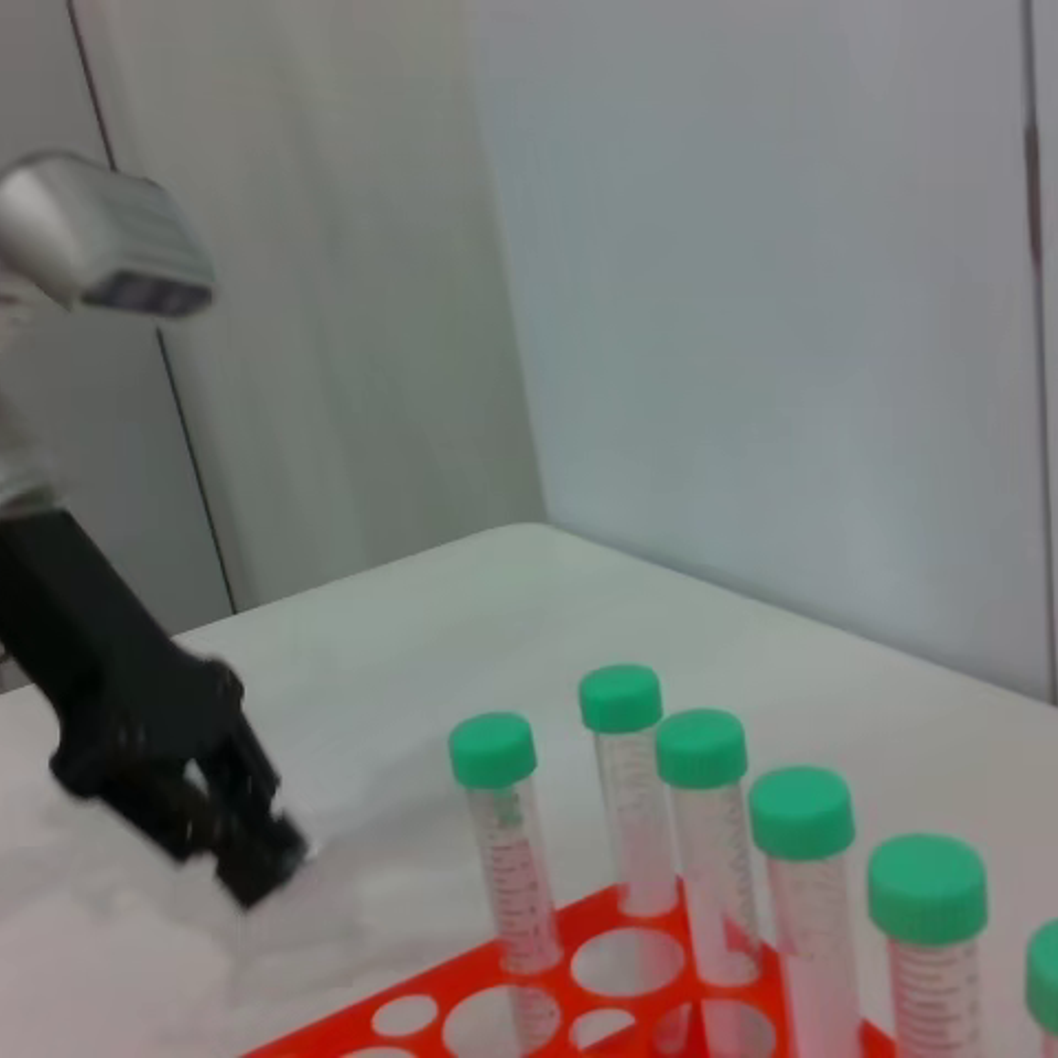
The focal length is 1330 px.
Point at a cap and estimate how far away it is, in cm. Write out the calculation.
Location: (926, 882)
Edges: (869, 890), (986, 890)
Apparent span = 986 - 869 = 117 px
Real span ≈ 2.0 cm
Distance = focal length × real span / apparent span = 1330 × 2.0 / 117 = 22.7 cm
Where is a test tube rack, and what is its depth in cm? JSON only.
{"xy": [452, 992], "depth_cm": 34.9}
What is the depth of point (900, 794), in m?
0.52
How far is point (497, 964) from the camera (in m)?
0.35
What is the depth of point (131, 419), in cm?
218.9
